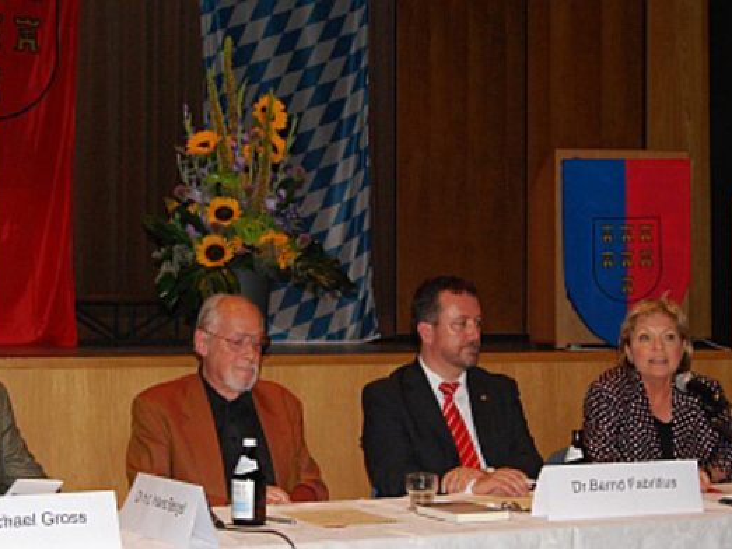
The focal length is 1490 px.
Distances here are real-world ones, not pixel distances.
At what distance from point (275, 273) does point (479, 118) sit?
4586 millimetres

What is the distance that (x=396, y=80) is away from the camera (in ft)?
32.1

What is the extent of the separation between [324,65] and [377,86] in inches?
30.2

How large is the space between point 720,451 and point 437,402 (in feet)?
2.82

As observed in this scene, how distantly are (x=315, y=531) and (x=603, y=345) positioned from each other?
13.8 ft

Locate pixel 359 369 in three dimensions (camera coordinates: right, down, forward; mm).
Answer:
(-26, 354, 5578)

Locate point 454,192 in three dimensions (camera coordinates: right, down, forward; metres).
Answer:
(0.59, -0.55, 9.95)

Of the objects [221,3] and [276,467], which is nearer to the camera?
[276,467]

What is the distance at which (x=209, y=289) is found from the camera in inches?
216

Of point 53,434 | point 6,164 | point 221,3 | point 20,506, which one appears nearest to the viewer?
point 20,506

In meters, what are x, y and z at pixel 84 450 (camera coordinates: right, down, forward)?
(-0.97, 0.61, 5.16)

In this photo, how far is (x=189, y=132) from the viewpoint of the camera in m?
5.93

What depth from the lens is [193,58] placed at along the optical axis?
32.7 feet

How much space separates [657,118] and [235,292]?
4816 mm

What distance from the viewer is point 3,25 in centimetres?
700

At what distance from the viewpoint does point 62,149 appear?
282 inches

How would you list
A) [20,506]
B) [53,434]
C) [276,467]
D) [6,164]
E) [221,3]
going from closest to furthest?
[20,506]
[276,467]
[53,434]
[6,164]
[221,3]

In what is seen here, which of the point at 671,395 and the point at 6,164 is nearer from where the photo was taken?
the point at 671,395

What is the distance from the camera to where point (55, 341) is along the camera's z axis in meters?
7.03

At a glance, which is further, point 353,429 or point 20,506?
point 353,429

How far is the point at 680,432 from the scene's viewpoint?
4454mm

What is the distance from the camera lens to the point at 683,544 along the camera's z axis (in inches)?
131

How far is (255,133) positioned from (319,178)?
342cm
